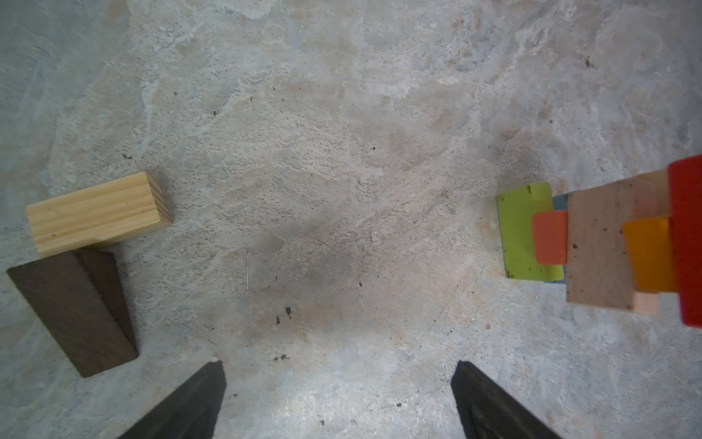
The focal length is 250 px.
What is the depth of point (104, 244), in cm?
13.8
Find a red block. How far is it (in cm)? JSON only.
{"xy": [549, 223], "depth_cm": 14.7}
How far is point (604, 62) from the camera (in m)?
0.222
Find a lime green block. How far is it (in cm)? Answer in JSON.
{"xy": [527, 200], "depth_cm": 16.4}
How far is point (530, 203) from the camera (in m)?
0.162
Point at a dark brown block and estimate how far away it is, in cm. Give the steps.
Pixel: (69, 285)
Opposite edges: (57, 254), (92, 374)
Size in the image = √((92 − 57)² + (374 − 254)²) = 125 px
Actual size ≈ 6.6 cm
Depth = focal length × actual size / size in the image = 250 × 6.6 / 125 = 13.2 cm
